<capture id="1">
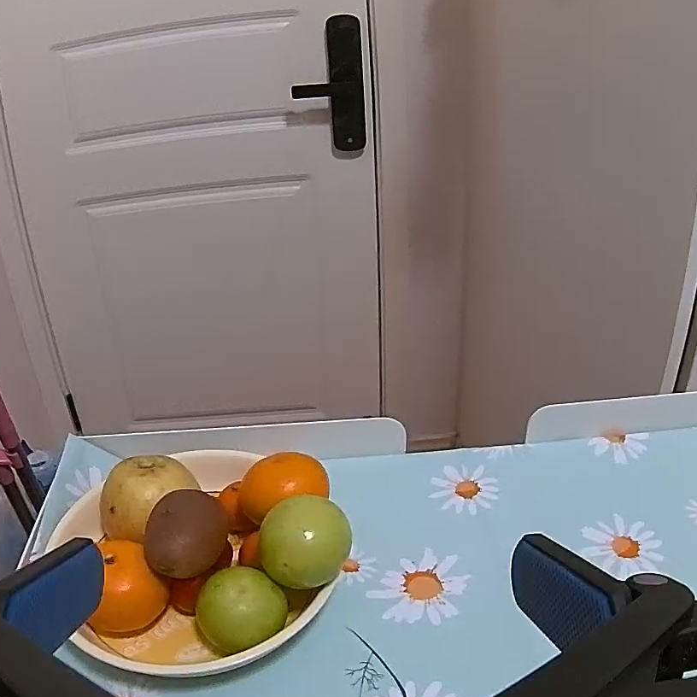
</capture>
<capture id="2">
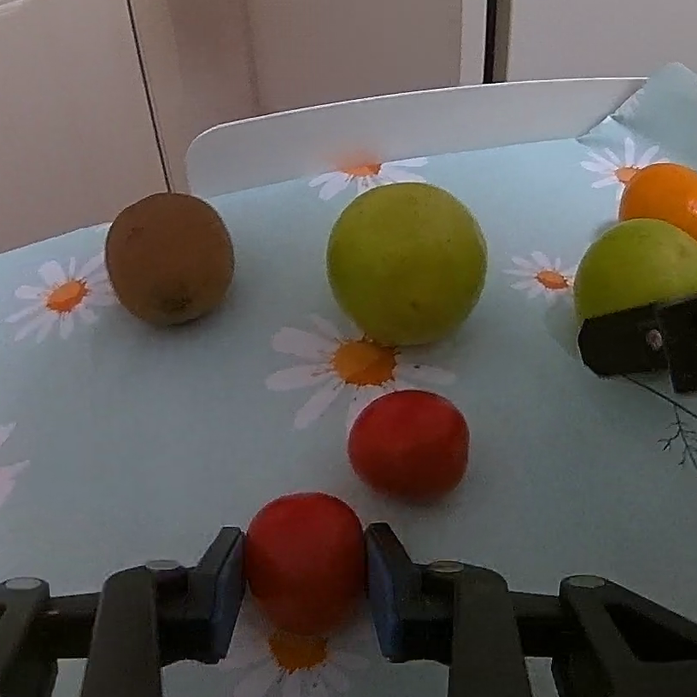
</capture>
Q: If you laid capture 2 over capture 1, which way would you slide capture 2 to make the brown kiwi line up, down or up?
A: Down.
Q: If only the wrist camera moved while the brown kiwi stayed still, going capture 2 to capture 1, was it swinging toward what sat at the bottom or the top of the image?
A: The top.
